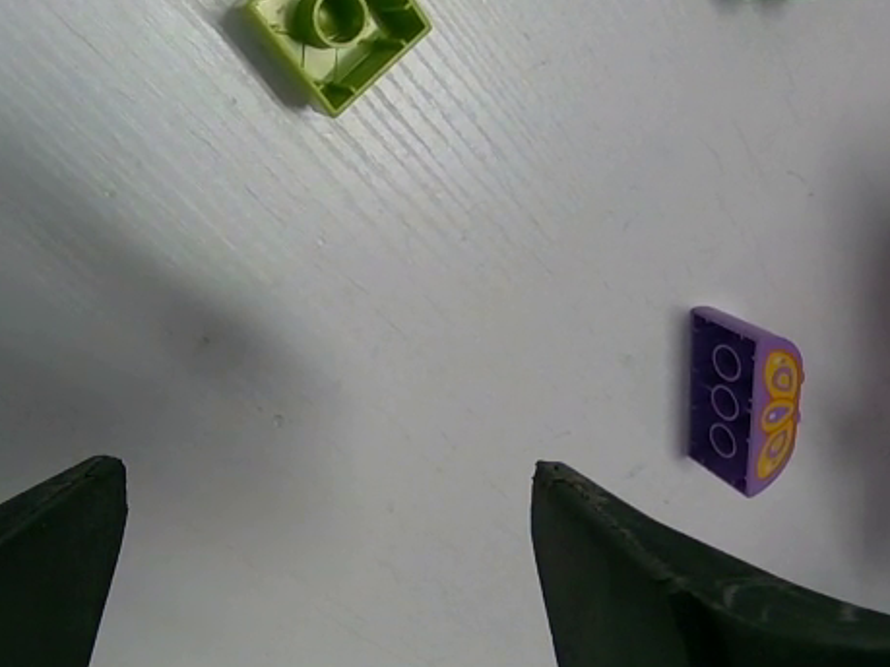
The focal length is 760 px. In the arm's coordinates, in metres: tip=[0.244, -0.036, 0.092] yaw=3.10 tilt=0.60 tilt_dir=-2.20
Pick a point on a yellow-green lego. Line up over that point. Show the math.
Yellow-green lego: pixel (338, 14)
Where the gripper would land: (236, 347)
Gap right in the image ≈ 0.026 m
Gap up in the image ≈ 0.086 m
Image right, in the arm's axes = (cos(yaw), sin(yaw)) = (cos(3.10), sin(3.10)) = (-0.999, 0.042)
Image up, in the arm's axes = (-sin(yaw), cos(yaw)) = (-0.042, -0.999)
Move = gap right × image right + gap up × image up = 0.026 × (-0.999, 0.042) + 0.086 × (-0.042, -0.999) = (-0.030, -0.085) m
New position = tip + move = (0.244, -0.036) + (-0.030, -0.085) = (0.214, -0.121) m
Length of the move = √((-0.030)² + (-0.085)²) = 0.090 m
Lined up before moving (within 0.02 m)? 0.090 ≥ 0.02, so no
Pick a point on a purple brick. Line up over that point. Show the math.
Purple brick: pixel (747, 375)
Where the gripper would land: (236, 347)
Gap right in the image ≈ 0.162 m
Gap up in the image ≈ -0.019 m
Image right, in the arm's axes = (cos(yaw), sin(yaw)) = (cos(3.10), sin(3.10)) = (-0.999, 0.042)
Image up, in the arm's axes = (-sin(yaw), cos(yaw)) = (-0.042, -0.999)
Move = gap right × image right + gap up × image up = 0.162 × (-0.999, 0.042) + (-0.019) × (-0.042, -0.999) = (-0.161, 0.026) m
New position = tip + move = (0.244, -0.036) + (-0.161, 0.026) = (0.083, -0.010) m
Length of the move = √((-0.161)² + 0.026²) = 0.163 m
Lined up before moving (within 0.02 m)? 0.163 ≥ 0.02, so no
